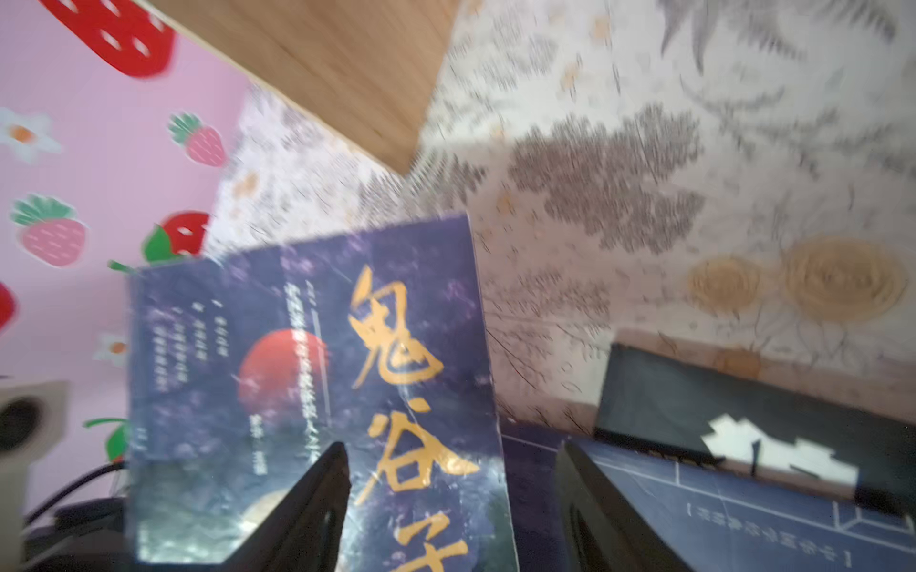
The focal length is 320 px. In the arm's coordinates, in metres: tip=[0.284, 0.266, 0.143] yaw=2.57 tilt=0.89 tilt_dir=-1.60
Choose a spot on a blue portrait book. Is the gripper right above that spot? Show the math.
Blue portrait book: at (307, 372)
Going straight down, the gripper lands at: (566, 416)
Gap right in the image ≈ -0.065 m
Gap up in the image ≈ 0.024 m
Image right, in the arm's axes = (cos(yaw), sin(yaw)) = (cos(2.57), sin(2.57)) = (-0.841, 0.541)
Image up, in the arm's axes = (-sin(yaw), cos(yaw)) = (-0.541, -0.841)
Move = gap right × image right + gap up × image up = -0.065 × (-0.841, 0.541) + 0.024 × (-0.541, -0.841) = (0.042, -0.055) m
Target = tip + move = (0.284, 0.266) + (0.042, -0.055) = (0.326, 0.211) m
Distance to move = √(0.042² + (-0.055)²) = 0.069 m
Lined up (within 0.02 m)? 0.069 ≥ 0.02, so no
